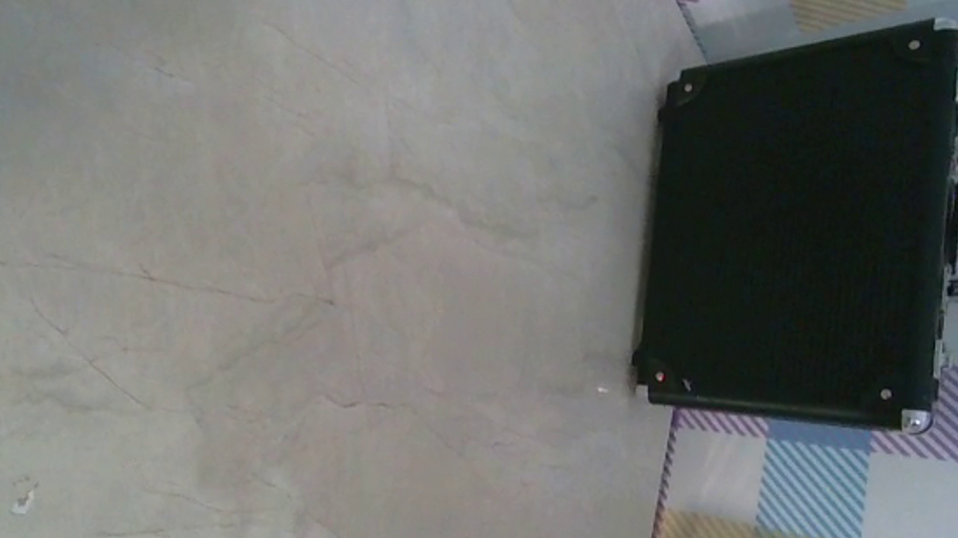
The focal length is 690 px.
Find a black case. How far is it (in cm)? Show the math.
Position in the image: (806, 214)
Edge pixels: (782, 416), (823, 43)
Apparent size = sqrt((823 - 782)**2 + (416 - 43)**2) = 375 px
Physical size ~ 29.1 cm
Depth = focal length * physical size / apparent size = 690 * 29.1 / 375 = 53.5 cm
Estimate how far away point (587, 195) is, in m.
0.530
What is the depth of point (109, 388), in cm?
25.7
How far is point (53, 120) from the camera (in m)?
0.237
